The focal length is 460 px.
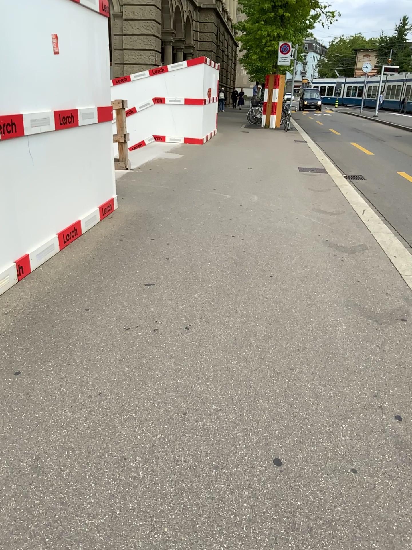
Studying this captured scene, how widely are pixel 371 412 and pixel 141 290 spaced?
5.66 feet

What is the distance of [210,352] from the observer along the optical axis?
2.55 metres

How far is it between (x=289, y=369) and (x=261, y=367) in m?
0.15

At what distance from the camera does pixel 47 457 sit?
1.77 meters

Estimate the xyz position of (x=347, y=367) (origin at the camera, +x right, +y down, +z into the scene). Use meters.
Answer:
(0.77, 0.51, 2.49)

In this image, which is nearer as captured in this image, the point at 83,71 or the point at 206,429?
the point at 206,429

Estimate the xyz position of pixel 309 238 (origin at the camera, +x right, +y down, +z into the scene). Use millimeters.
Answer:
(1024, -349, 4582)

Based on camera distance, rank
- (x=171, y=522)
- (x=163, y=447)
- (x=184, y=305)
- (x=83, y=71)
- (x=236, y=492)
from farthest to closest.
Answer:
(x=83, y=71), (x=184, y=305), (x=163, y=447), (x=236, y=492), (x=171, y=522)

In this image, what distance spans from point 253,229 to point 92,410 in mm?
3084

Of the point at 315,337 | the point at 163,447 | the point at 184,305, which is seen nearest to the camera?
the point at 163,447

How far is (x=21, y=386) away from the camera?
217 centimetres

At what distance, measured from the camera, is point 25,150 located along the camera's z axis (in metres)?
3.26

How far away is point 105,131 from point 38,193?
1.65 metres

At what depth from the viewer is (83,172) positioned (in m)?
4.35

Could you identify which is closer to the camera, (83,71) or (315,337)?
(315,337)

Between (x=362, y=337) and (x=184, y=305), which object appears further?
(x=184, y=305)

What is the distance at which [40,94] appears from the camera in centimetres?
338

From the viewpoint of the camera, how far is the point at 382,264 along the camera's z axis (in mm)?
4051

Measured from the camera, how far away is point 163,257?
3.86 meters

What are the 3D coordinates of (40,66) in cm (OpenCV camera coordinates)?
(-122, -152, 336)

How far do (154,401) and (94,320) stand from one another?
0.86m

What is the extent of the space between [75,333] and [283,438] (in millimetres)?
1337

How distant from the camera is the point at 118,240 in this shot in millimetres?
4219
